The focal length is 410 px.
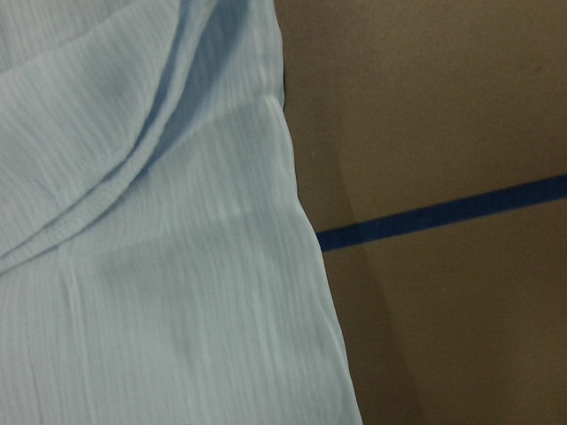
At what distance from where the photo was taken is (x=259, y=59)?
185 millimetres

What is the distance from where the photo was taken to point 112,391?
20.2 centimetres

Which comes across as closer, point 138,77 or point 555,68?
point 555,68

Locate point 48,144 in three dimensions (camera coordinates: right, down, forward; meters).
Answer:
(-0.119, -0.034, 0.206)

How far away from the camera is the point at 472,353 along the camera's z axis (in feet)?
0.577

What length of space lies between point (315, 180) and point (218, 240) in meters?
0.053

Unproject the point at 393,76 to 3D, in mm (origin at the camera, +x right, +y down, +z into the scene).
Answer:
(48, -59, 181)

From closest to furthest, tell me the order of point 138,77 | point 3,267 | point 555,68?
point 555,68, point 138,77, point 3,267

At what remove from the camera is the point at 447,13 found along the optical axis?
0.577 feet

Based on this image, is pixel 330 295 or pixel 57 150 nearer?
pixel 330 295

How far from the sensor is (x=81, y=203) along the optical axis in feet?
0.671

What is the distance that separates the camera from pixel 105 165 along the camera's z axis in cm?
20.1

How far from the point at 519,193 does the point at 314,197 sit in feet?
0.282

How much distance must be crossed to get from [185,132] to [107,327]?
4.07 inches

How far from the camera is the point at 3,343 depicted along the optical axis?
0.212 meters

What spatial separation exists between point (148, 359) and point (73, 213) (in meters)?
0.081

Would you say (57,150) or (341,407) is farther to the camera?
(57,150)

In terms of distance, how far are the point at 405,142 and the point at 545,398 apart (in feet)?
0.404

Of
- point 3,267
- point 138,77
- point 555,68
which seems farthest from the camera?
point 3,267

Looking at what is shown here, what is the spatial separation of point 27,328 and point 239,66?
0.561 ft

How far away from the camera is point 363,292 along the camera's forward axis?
18.4 cm

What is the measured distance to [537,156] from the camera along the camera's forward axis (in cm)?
17.0

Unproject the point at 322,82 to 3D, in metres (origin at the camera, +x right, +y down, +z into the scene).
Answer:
(0.017, -0.059, 0.187)
